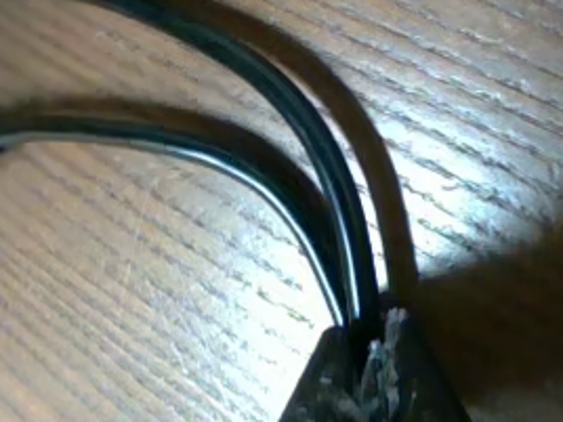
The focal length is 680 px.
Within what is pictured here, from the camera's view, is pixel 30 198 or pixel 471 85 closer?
pixel 471 85

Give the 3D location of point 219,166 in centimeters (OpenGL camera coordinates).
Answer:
(-0.9, 0.7, -10.6)

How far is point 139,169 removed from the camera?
0.384 ft

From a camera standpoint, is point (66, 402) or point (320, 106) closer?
point (320, 106)

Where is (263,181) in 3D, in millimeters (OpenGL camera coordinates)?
(-2, 5, -102)

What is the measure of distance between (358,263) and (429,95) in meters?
0.03

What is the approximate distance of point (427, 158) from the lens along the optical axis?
89mm

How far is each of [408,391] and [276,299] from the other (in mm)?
37

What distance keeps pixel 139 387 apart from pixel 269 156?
0.05 metres

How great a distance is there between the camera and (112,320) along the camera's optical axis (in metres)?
0.13

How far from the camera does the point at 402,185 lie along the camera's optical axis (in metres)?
0.09

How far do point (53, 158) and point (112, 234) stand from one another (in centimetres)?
1.8

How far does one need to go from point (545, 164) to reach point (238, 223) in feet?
0.16

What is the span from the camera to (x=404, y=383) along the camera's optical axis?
76 mm

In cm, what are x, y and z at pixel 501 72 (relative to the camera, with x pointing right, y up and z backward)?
(2.7, 1.7, -8.2)

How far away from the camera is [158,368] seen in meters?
0.12

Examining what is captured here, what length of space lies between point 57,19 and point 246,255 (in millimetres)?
53

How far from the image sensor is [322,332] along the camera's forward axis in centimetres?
9.7

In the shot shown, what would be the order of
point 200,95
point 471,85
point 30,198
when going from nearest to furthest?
point 471,85, point 200,95, point 30,198

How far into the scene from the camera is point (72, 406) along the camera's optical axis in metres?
0.14

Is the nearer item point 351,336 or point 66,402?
point 351,336

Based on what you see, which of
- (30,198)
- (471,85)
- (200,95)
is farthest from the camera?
(30,198)

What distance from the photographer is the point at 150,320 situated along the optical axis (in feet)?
0.40
